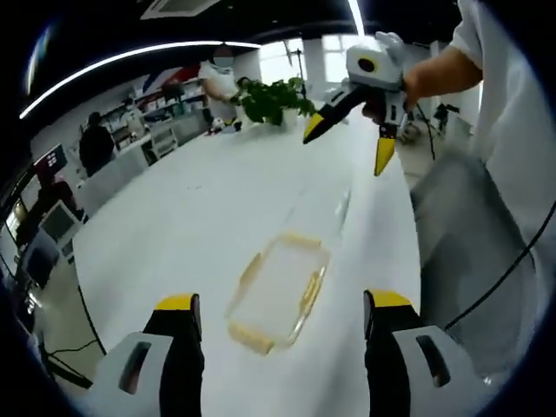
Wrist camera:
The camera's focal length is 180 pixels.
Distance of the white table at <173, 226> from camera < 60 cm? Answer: Yes
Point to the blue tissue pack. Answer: This image doesn't seem to have a blue tissue pack in it.
